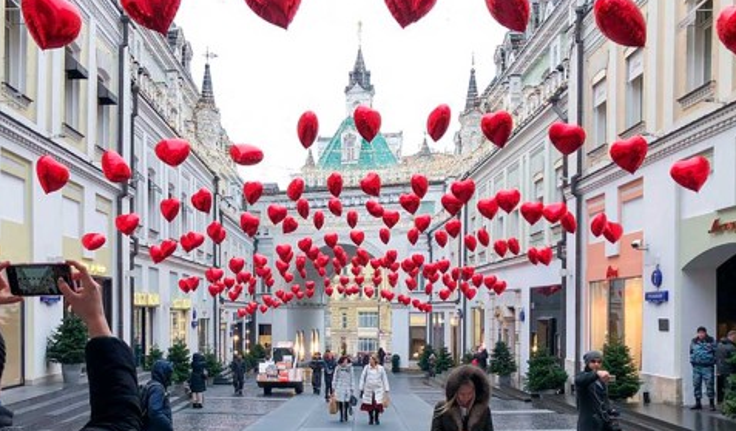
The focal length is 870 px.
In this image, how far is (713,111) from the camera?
1784 cm

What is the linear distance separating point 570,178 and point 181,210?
17097 millimetres

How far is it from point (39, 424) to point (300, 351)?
53505mm

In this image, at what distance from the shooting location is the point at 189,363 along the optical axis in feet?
84.5

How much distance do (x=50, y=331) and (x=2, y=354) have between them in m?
19.7

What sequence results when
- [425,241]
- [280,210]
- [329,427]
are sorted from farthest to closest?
[425,241] > [280,210] > [329,427]

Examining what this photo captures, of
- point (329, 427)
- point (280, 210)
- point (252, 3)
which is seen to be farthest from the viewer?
point (280, 210)

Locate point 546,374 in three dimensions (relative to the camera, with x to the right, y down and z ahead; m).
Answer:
(4.95, 4.41, 24.55)

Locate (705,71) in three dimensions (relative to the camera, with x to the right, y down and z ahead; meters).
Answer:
(7.20, -3.06, 19.35)

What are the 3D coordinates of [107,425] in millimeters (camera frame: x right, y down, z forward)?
(-696, 560, 2278)

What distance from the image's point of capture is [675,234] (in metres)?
19.7

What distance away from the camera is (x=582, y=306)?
85.4 ft

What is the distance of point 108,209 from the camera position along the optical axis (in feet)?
86.1

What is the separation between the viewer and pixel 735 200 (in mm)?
17111

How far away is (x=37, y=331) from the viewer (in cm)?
1954

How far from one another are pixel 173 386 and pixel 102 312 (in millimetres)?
24129

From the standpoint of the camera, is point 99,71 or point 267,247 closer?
point 99,71

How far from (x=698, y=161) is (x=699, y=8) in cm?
544

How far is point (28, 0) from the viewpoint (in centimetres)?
935

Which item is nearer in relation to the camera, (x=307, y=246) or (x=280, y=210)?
(x=280, y=210)

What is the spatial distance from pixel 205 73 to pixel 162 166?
16.4 metres

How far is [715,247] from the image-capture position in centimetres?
1802

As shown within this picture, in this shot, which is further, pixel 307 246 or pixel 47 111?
pixel 307 246
